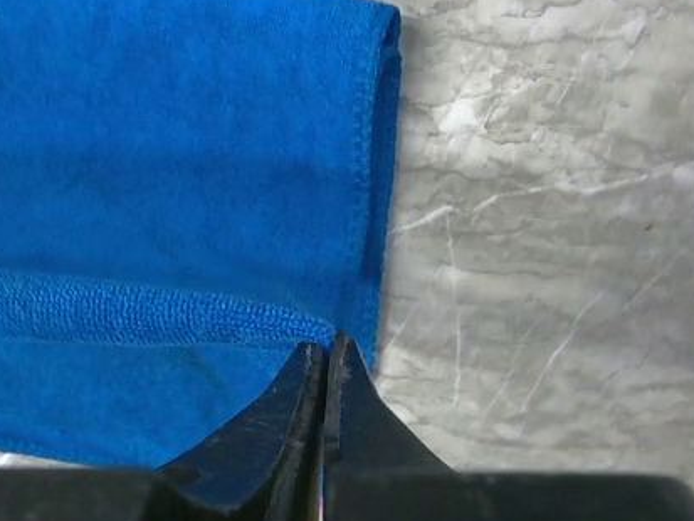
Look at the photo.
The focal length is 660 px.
Compare pixel column 654, row 96 with pixel column 56, row 236: which one is closer to the camera? -> Pixel column 654, row 96.
Estimate depth: pixel column 155, row 239. (in centimeters) -> 22.3 cm.
Is pixel column 64, row 214 at less than 49 cm from the camera? -> Yes.
Let me check the distance from pixel column 64, row 214 to pixel column 56, row 236. (in centimeters) -> 0.8 cm.
Estimate how far from the lens pixel column 279, row 91 is. (in centimeters) -> 20.6 cm.
Guess how far pixel column 469, row 189 is from the lens. (in centimeters) -> 21.1 cm.
